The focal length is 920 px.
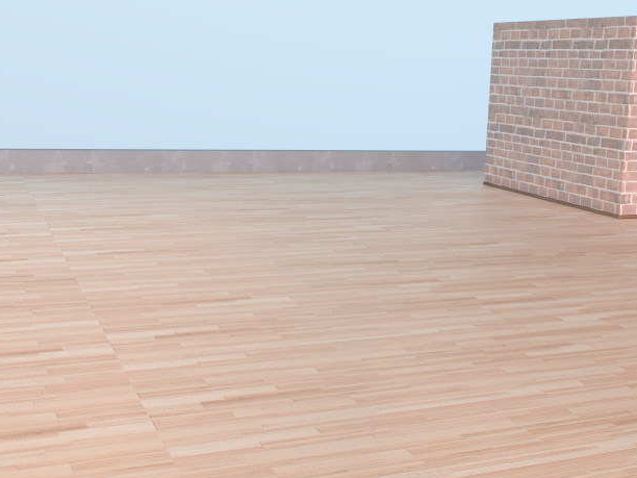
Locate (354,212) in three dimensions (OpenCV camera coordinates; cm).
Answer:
(18, -13, 470)

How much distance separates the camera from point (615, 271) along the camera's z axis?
348 cm

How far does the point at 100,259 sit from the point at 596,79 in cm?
291

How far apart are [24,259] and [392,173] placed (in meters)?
3.57

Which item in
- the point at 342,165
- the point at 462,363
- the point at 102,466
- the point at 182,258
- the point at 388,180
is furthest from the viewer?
the point at 342,165

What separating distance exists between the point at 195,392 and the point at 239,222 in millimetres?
2263

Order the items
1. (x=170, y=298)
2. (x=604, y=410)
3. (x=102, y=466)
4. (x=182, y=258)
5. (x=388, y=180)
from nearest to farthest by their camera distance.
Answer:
(x=102, y=466), (x=604, y=410), (x=170, y=298), (x=182, y=258), (x=388, y=180)

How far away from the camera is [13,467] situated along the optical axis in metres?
1.70

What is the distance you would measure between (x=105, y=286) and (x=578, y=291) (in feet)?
5.19

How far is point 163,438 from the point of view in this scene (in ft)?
6.01

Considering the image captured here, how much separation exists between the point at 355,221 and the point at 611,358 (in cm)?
218

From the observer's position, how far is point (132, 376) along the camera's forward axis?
2.19 metres

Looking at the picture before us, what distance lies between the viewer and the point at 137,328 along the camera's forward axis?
258cm

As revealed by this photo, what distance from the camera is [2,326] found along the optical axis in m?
2.57

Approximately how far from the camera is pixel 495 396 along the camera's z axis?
2099 millimetres

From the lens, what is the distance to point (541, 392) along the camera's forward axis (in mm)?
2131

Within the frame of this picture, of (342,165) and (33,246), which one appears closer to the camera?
(33,246)

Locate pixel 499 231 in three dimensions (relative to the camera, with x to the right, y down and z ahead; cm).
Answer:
(85, -3, 428)

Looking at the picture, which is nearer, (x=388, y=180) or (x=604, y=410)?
(x=604, y=410)

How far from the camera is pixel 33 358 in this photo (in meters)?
2.30

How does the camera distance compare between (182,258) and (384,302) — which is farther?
(182,258)

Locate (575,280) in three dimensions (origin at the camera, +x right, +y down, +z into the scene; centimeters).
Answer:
(93, 15, 330)

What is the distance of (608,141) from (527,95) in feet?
2.77
